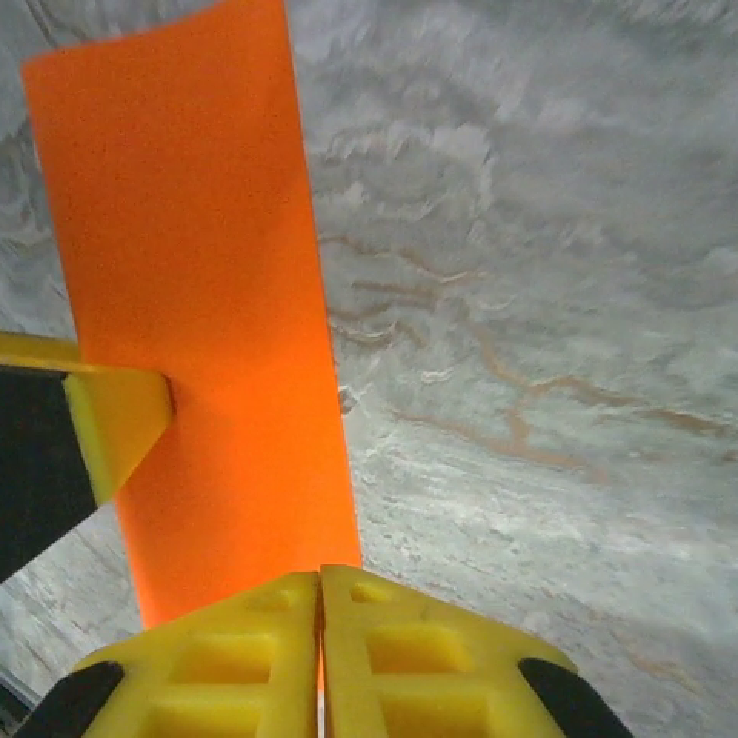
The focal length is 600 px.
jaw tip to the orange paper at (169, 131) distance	5 inches
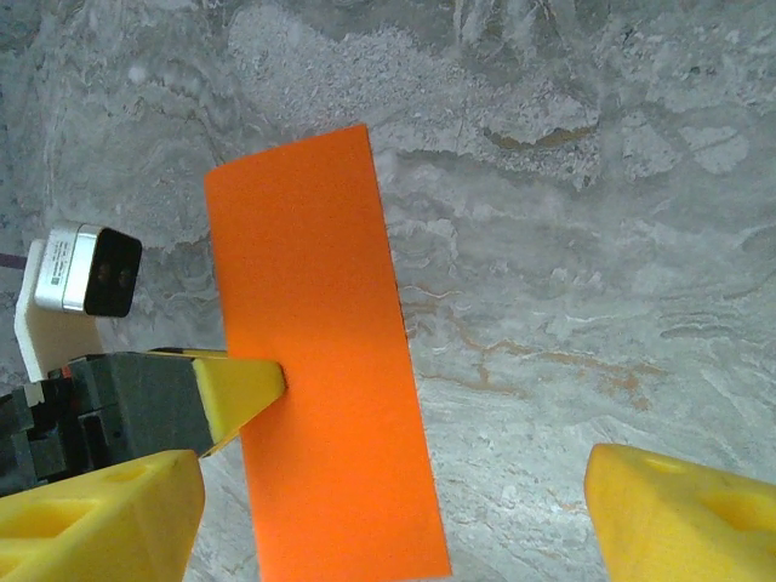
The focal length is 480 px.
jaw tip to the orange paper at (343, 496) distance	5 inches
